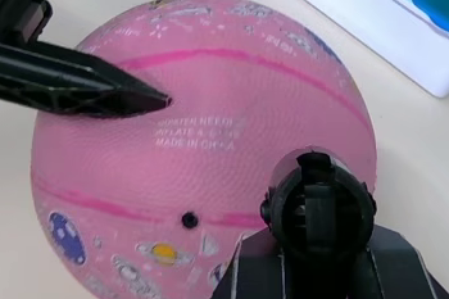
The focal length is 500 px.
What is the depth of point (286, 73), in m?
0.201
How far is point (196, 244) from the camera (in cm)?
18.9
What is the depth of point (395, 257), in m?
0.079
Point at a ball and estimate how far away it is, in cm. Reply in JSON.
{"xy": [149, 200], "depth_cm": 18.6}
